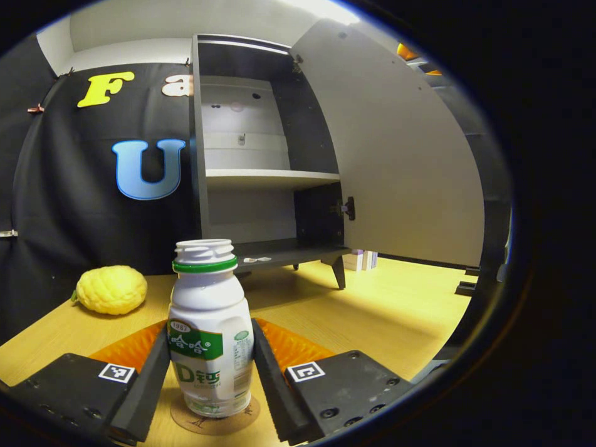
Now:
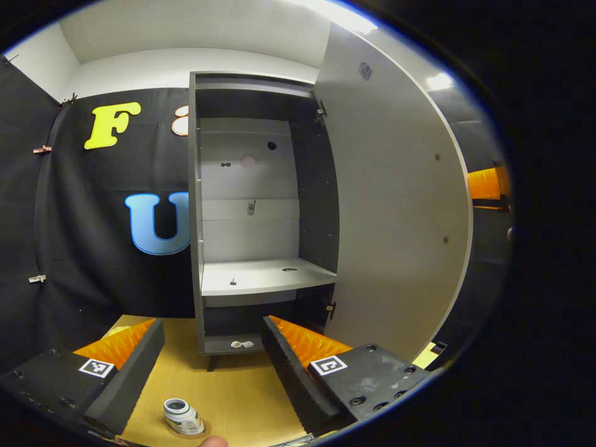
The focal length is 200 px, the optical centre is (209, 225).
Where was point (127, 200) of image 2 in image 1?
[115, 146]
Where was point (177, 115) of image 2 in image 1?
[167, 81]
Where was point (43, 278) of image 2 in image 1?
[15, 233]
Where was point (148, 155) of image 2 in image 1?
[139, 109]
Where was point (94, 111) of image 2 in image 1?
[90, 79]
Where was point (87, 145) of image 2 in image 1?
[80, 103]
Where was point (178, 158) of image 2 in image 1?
[167, 112]
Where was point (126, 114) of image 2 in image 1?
[120, 80]
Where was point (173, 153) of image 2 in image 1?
[163, 108]
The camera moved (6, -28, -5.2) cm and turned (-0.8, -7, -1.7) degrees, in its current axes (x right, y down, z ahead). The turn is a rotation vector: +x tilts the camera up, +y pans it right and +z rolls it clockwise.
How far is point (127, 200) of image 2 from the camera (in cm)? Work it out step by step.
Match in image 1: (115, 146)
Lens distortion: too large to triangulate
Estimated depth ≈ 84.0 cm
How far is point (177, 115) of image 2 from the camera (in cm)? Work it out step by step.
Match in image 1: (167, 81)
Lens distortion: too large to triangulate
Estimated depth ≈ 87.8 cm
